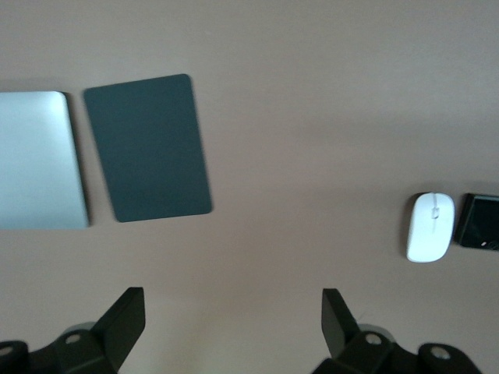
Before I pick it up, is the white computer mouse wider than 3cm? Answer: Yes
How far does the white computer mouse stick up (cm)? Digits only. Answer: 2.2
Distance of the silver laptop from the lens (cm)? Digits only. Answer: 46.6
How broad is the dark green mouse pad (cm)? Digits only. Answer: 15.8
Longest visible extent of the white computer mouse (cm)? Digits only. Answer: 10.9
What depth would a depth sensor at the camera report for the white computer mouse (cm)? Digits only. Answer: 44.9
